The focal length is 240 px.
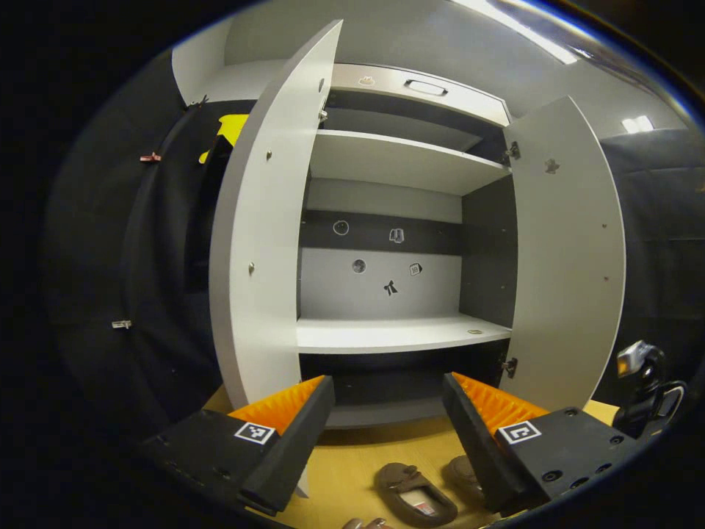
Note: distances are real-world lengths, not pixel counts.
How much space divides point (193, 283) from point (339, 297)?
59.1 cm

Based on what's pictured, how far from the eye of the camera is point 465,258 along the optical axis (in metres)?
0.683

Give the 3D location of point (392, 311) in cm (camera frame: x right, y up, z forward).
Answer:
(11.6, -16.0, 67.5)

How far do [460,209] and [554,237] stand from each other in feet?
1.343

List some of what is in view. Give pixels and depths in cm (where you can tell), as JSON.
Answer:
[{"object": "cabinet", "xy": [396, 334], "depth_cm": 46.8}, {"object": "slipper", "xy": [415, 494]}]

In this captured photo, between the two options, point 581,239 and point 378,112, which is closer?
point 581,239

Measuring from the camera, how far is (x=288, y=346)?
0.296m

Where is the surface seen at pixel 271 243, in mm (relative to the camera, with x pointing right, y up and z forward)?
(-78, 22, 214)

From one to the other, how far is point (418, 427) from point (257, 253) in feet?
2.055

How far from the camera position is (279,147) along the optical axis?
0.187m

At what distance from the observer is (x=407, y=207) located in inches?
27.06

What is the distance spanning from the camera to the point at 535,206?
37.8cm

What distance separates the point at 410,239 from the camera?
0.687 meters

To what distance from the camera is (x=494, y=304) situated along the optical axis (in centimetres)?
52.7

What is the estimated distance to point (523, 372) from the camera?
363 millimetres

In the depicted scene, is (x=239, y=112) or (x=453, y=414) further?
(x=239, y=112)

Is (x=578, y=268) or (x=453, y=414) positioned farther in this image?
(x=578, y=268)

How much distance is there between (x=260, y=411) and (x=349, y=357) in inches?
22.50
